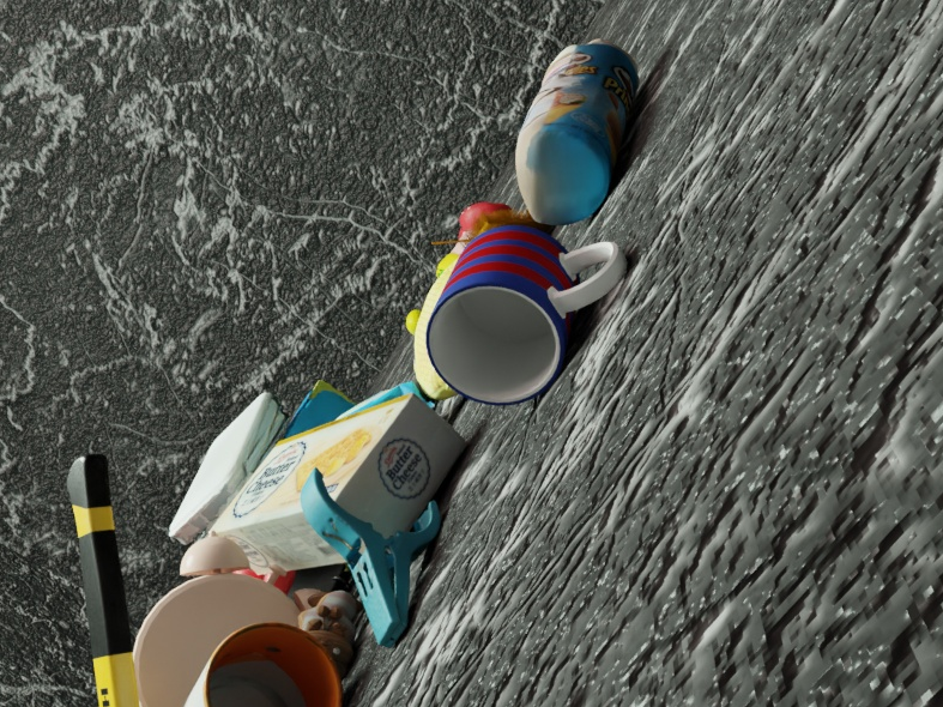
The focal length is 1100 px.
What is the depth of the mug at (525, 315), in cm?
60.3
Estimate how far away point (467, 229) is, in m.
1.022
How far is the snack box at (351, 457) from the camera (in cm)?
80.8
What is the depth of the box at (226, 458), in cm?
100.5
